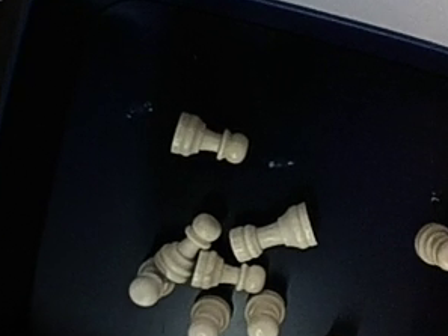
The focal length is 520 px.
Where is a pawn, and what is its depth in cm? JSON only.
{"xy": [230, 146], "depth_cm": 19.3}
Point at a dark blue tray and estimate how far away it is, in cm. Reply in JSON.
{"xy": [394, 131], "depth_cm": 19.2}
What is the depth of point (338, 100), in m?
0.195
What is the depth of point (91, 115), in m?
0.210
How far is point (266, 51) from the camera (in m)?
0.198
